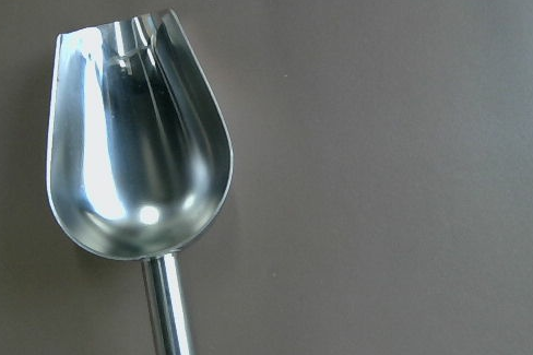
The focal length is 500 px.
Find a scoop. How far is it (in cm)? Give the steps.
Position in the image: (139, 176)
Opposite edges: (54, 213), (216, 213)
Size in the image = 216 - 54 = 162 px
True size ≈ 8.5 cm
Depth = focal length * true size / size in the image = 500 * 8.5 / 162 = 26.2 cm
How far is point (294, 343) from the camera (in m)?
0.287
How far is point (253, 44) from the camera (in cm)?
30.7
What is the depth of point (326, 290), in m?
0.289
